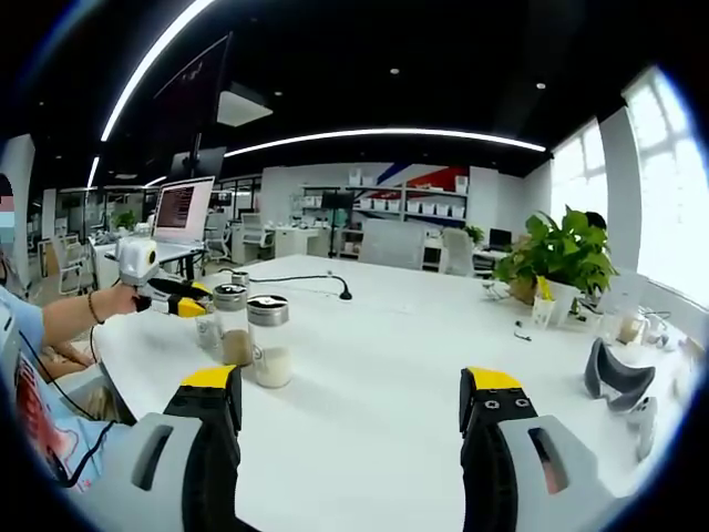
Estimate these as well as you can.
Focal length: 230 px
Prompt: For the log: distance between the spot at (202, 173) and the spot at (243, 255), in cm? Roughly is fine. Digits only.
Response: 242

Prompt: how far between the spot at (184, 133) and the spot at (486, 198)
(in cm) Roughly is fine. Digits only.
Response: 529

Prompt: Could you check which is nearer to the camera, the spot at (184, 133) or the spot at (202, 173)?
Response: spot at (184, 133)

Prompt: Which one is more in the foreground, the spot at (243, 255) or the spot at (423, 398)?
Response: spot at (423, 398)

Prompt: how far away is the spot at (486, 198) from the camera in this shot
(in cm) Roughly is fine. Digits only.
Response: 437

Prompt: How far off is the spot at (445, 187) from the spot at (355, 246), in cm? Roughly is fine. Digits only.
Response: 245

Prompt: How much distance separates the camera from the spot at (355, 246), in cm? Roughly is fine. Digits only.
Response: 520

